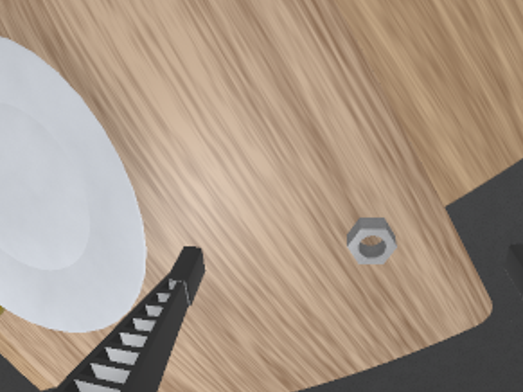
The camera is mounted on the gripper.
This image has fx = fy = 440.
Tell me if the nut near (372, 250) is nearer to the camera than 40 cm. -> Yes
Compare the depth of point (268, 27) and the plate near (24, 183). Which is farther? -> plate near (24, 183)
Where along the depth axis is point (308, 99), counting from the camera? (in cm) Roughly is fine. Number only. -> 23
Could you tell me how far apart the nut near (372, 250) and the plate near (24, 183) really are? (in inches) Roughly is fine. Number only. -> 10
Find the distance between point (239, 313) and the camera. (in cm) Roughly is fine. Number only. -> 31
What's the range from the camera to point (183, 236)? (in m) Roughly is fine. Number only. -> 0.29
